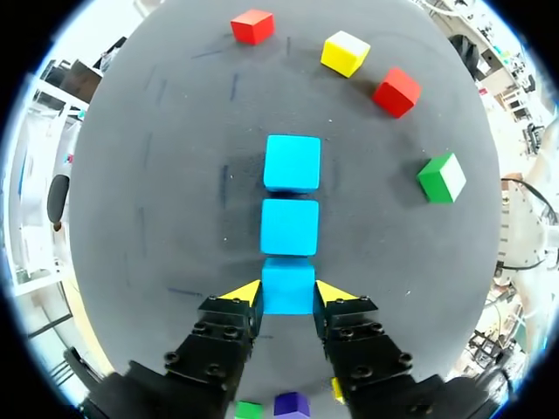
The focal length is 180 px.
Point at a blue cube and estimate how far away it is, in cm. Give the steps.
Location: (292, 163)
Edge pixels: (265, 162), (320, 164)
Apparent size = √((320 - 265)² + (164 - 162)²) = 55 px
Real size ≈ 3.0 cm
Depth = focal length · real size / apparent size = 180 · 3.0 / 55 = 9.8 cm
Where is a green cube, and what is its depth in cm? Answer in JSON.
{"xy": [441, 178], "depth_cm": 10.1}
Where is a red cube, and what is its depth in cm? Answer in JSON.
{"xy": [396, 95], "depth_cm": 10.3}
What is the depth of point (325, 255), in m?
0.129
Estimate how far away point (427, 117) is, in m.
0.128
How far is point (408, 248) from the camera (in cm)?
13.0
